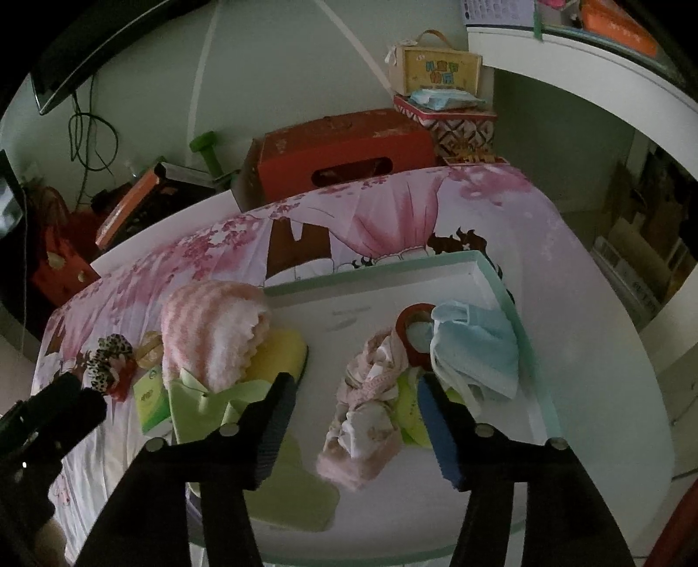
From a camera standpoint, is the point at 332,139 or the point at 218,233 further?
the point at 332,139

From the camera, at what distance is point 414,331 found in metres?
0.215

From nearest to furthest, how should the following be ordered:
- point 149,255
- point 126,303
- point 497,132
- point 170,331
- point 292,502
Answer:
point 292,502 → point 170,331 → point 126,303 → point 149,255 → point 497,132

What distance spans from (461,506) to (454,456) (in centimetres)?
13.2

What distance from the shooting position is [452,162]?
49.4 cm

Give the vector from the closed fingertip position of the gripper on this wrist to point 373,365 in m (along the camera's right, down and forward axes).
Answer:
(0.011, -0.001, 0.035)

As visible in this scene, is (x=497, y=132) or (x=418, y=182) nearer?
(x=418, y=182)

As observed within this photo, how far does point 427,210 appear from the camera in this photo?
1.061ft

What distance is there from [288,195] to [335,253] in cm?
23.0

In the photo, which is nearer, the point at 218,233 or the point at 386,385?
the point at 386,385

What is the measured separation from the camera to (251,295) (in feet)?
0.655

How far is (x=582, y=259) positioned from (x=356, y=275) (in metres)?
0.291

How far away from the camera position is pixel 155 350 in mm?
245

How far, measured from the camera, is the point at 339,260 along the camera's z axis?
0.968ft

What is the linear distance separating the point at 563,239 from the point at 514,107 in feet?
2.333

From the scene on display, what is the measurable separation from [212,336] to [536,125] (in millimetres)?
1124

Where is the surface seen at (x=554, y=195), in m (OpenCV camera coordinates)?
(0.909, -0.509, 0.886)

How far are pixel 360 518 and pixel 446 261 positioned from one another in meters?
0.230

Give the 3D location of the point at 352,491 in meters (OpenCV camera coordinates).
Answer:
(-0.001, 0.132, 0.161)

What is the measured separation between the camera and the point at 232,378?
0.174 metres

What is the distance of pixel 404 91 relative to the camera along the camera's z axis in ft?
1.508

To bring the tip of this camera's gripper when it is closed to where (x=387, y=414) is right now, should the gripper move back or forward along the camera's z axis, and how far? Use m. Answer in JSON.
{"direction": "forward", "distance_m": 0.022}

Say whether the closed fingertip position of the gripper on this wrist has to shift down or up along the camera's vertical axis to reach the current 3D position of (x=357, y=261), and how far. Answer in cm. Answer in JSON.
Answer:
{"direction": "up", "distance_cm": 8.7}

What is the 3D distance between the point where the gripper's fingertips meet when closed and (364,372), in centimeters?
4.0

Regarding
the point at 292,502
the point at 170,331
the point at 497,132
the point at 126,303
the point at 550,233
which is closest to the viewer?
the point at 292,502

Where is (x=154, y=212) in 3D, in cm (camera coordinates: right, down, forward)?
(-39.1, -18.8, 39.5)

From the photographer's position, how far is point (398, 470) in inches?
6.52
